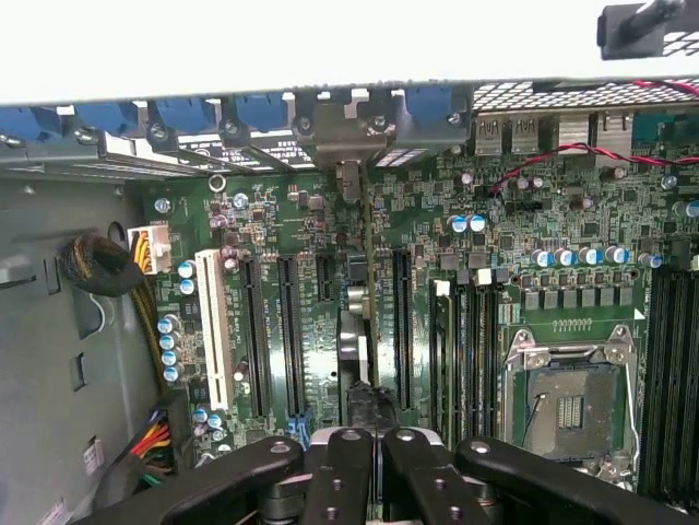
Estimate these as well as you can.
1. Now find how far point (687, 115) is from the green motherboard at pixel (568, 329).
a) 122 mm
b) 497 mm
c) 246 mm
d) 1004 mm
a)
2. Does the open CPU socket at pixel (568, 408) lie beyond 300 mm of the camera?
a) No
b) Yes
a)
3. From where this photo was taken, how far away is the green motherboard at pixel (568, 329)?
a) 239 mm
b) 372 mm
a)
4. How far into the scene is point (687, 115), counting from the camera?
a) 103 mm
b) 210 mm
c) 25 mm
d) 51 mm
b)
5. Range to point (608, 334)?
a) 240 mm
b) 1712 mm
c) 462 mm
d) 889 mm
a)
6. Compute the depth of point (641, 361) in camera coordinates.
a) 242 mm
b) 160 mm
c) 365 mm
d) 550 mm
a)
